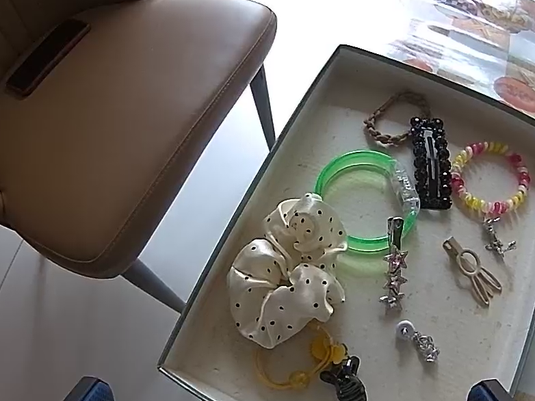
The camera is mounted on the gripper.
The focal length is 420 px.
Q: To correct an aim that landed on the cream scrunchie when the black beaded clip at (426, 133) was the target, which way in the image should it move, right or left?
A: right
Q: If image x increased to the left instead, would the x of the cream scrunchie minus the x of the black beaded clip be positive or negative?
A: positive
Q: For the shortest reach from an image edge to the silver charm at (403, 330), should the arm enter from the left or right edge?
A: right
